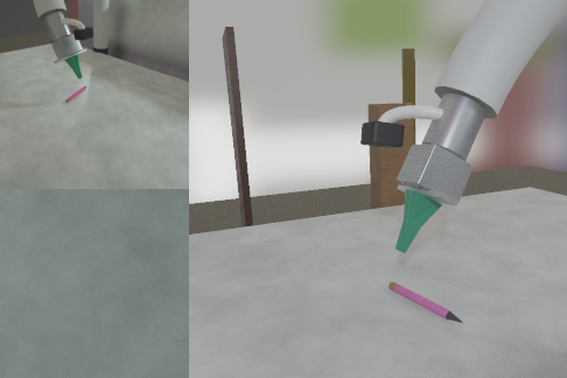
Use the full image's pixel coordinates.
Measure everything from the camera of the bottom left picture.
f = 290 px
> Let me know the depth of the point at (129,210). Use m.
0.198 m.
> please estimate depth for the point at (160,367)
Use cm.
17.5 cm.
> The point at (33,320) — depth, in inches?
7.8 in.
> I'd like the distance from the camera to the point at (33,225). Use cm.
21.1 cm.
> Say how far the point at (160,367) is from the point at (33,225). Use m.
0.127 m.
